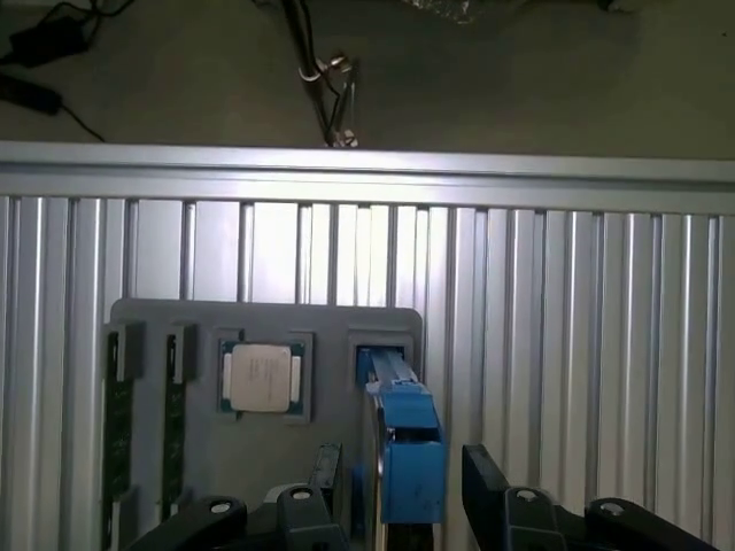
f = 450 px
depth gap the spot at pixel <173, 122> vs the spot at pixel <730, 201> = 843 millimeters
